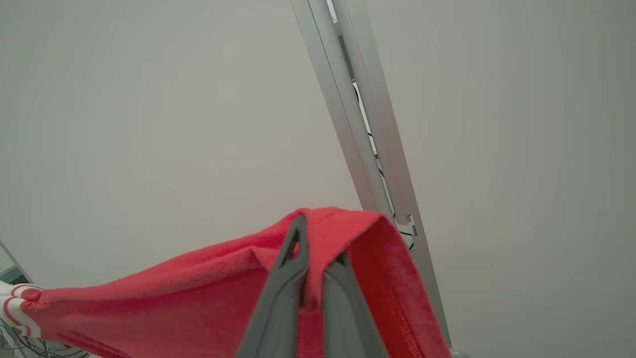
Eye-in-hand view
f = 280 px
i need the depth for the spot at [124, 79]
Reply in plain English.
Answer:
The spot at [124, 79] has a depth from the camera of 42.0 cm.
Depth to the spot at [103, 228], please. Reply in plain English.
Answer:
The camera sees the spot at [103, 228] at a depth of 54.3 cm.
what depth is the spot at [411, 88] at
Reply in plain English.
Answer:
From the viewpoint of this photo, the spot at [411, 88] is 32.9 cm away.
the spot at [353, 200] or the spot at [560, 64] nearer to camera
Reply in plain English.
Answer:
Comparing how far the spot at [353, 200] and the spot at [560, 64] are from the camera, the nearer is the spot at [560, 64].
